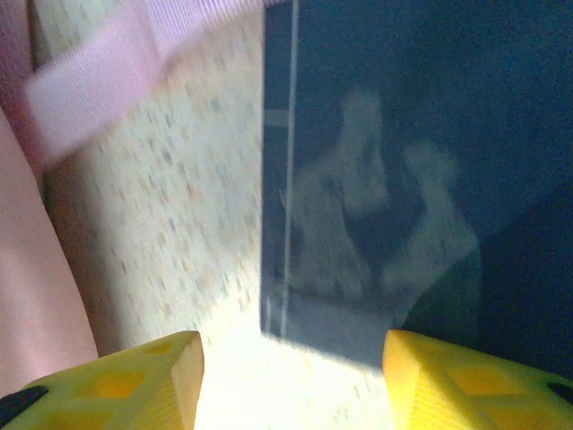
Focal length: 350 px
If x increases rightward in the image, is the image x of the notebook near (402, 179) minus the image x of the pink strap near (116, 80) positive or negative?
positive
In a left-right mirrored copy of the photo, which side of the pink strap near (116, 80) is the notebook near (402, 179) on, left or right?
left
